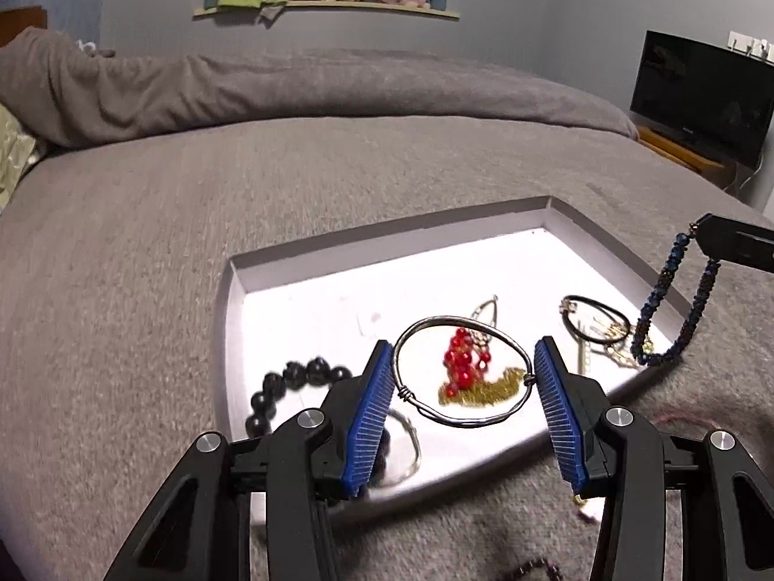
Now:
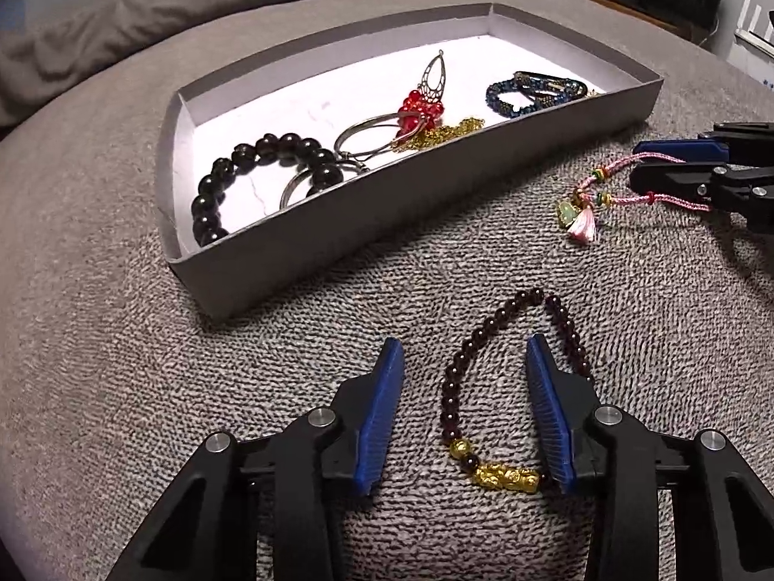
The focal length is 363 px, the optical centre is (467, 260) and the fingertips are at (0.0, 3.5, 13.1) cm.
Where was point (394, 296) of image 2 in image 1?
[428, 548]
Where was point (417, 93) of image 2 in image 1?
[467, 331]
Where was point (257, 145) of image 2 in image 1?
[308, 367]
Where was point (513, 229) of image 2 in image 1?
[532, 504]
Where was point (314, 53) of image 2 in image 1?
[371, 243]
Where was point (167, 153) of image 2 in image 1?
[219, 337]
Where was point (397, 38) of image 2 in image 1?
[454, 233]
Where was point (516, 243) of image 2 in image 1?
[532, 516]
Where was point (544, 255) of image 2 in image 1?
[554, 527]
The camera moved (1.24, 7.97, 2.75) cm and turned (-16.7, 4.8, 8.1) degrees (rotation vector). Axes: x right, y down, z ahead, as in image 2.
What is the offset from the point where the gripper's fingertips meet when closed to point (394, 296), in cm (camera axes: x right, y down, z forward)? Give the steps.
In image 1: (428, 548)
Lens distortion: too large to triangulate
Estimated depth ≈ 12.5 cm
Right of the camera = (x - centre x) × depth / focal length = (394 - 467) × 12.5 / 363 = -2.5 cm
Down from the camera = (y - centre y) × depth / focal length = (296 - 260) × 12.5 / 363 = 1.2 cm
From the fingertips = (right, down, depth) - fingertips = (-2.5, 1.2, 12.5) - (0.0, 3.5, 13.1) = (-2.5, -2.3, -0.6) cm
Between the fingers? no
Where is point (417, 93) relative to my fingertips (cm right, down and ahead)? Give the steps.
In image 1: (467, 331)
Lens distortion: too large to triangulate
Estimated depth ≈ 20.3 cm
Right of the camera ≈ -3.1 cm
Down from the camera ≈ -10.1 cm
From the fingertips = (right, down, depth) - fingertips = (-3.1, -10.1, 20.3) - (0.0, 3.5, 13.1) = (-3.1, -13.6, 7.2) cm
Between the fingers? no
